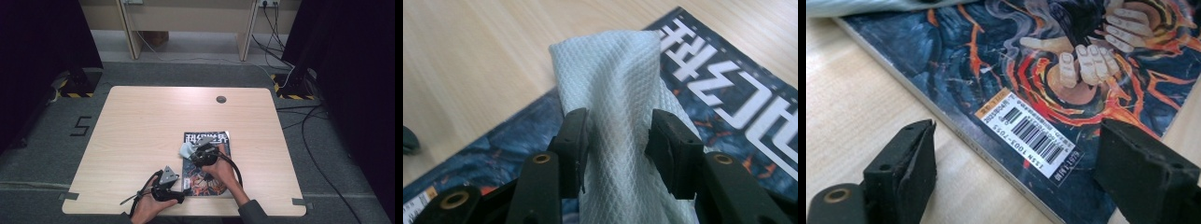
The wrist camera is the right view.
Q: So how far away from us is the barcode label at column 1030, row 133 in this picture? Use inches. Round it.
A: 5 inches from the camera.
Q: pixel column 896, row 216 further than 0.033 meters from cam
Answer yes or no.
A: Yes.
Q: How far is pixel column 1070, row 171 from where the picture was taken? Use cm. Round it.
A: Maybe 11 centimeters.
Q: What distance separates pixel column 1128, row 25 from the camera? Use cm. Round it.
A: 16 centimeters or so.
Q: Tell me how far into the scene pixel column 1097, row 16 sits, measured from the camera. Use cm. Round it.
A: Roughly 16 centimeters from the viewpoint.
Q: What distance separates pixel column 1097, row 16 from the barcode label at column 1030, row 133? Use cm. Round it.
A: I'd say 9 centimeters.
